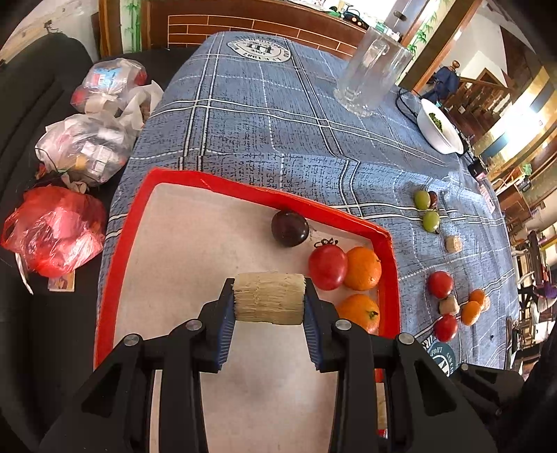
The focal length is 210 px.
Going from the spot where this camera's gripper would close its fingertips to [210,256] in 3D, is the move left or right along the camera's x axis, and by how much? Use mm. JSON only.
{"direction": "left", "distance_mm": 38}

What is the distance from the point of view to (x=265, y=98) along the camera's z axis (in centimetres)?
24.4

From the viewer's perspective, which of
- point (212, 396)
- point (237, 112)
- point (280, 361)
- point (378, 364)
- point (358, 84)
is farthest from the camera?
point (358, 84)

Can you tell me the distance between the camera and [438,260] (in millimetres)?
216

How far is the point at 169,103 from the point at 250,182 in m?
0.150

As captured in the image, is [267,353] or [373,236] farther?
[373,236]

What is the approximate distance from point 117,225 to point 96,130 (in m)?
0.473

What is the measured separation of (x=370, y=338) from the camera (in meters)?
0.067

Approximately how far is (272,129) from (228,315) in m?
0.201

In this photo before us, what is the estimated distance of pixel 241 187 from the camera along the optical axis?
5.49 inches

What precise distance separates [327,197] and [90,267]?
1.728ft

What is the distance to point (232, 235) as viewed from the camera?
0.490 ft

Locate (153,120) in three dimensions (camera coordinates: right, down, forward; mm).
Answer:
(-127, -120, 191)

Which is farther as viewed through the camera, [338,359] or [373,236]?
[373,236]

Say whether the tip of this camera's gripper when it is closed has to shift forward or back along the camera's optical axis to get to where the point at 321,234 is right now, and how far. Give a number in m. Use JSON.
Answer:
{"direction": "forward", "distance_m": 0.040}

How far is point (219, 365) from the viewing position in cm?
6.6

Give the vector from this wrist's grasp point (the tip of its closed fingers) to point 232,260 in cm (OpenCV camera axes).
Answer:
(-2.4, -1.3, 1.3)

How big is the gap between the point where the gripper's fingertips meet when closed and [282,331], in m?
0.039

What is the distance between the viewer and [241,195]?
0.478 feet

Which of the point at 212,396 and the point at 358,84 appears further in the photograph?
the point at 358,84

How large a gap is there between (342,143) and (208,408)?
30.1 cm

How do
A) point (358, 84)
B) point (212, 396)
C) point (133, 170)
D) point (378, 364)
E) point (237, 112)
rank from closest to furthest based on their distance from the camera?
point (378, 364) → point (212, 396) → point (133, 170) → point (237, 112) → point (358, 84)

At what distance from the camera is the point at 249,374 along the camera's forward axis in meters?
0.119

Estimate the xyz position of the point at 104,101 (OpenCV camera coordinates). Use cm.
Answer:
(-51.2, -40.1, 43.6)

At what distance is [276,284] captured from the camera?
0.358 ft

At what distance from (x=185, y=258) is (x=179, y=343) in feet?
0.241

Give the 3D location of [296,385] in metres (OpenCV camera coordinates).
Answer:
(0.020, 0.113, 0.124)
